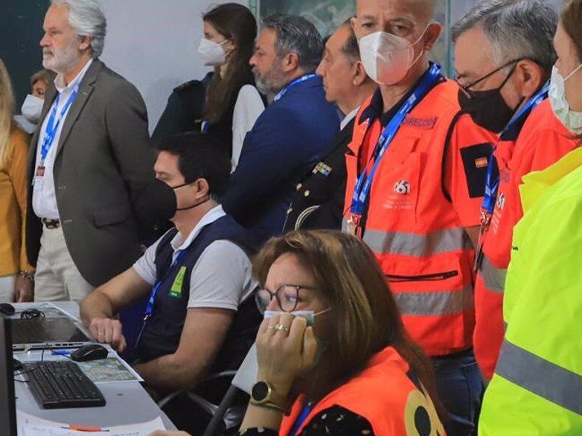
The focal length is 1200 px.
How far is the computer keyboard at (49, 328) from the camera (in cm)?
363.1
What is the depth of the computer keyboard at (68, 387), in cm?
290.4
